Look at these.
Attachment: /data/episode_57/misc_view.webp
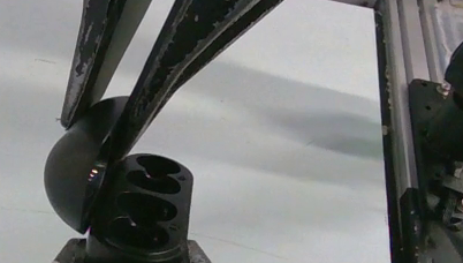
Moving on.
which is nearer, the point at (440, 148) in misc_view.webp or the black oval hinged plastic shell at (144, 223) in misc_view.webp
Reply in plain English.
Going with the black oval hinged plastic shell at (144, 223) in misc_view.webp.
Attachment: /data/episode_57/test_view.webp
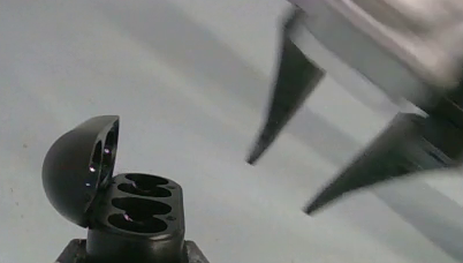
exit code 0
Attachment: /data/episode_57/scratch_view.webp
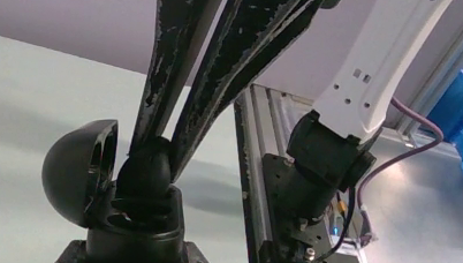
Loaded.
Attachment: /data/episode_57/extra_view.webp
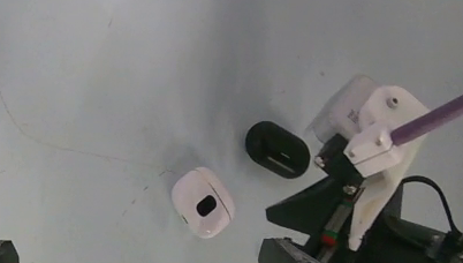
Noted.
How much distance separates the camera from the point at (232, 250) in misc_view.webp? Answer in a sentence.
It's 442 millimetres away.
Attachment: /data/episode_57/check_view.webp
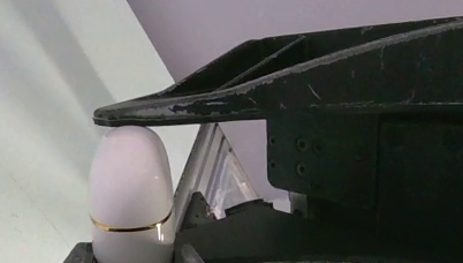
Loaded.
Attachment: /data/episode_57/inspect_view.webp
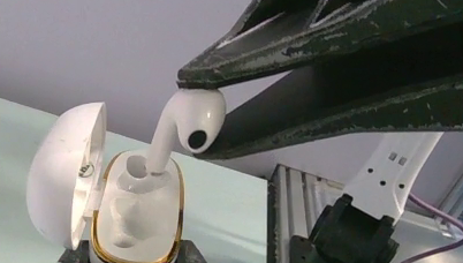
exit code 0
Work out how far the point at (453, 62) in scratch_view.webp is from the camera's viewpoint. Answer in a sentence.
The depth is 889 millimetres.
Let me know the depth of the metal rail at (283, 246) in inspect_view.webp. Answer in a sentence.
That's 714 millimetres.
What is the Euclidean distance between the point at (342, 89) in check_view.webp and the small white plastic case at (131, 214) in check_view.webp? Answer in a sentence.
The distance is about 70 millimetres.
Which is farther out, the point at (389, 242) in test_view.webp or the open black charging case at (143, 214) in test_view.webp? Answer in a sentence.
It would be the point at (389, 242) in test_view.webp.
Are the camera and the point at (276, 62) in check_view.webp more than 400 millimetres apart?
No
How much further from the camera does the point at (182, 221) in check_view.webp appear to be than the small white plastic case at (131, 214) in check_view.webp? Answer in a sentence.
The point at (182, 221) in check_view.webp is farther by 589 millimetres.
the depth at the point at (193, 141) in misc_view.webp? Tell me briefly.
Roughly 522 millimetres from the viewpoint.
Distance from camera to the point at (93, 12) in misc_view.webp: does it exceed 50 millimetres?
Yes
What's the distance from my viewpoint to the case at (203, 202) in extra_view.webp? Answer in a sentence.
The case at (203, 202) in extra_view.webp sits about 391 millimetres away.
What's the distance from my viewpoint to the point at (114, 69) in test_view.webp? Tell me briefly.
Roughly 608 millimetres from the viewpoint.
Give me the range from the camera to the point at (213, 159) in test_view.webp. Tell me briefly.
566 millimetres from the camera.
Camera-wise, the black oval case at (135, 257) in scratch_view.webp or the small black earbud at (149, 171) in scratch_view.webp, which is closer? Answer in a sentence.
The black oval case is nearer the lens.
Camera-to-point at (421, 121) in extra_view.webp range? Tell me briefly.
Maybe 236 millimetres.
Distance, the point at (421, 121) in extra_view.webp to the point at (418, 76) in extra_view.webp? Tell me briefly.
Around 409 millimetres, point to point.
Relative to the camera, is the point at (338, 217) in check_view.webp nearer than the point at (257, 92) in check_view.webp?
No
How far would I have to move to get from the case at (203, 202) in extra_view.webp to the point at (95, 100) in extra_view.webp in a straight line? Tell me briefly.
Approximately 116 millimetres.
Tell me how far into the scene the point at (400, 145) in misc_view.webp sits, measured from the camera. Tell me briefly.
574 millimetres, roughly.
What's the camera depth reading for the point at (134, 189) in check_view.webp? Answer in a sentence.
Its depth is about 122 millimetres.
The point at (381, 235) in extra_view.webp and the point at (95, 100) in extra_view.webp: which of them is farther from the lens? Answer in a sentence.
The point at (95, 100) in extra_view.webp is further away.
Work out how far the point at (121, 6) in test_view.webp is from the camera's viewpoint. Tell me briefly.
712 millimetres.
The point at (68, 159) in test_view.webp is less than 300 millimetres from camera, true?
Yes
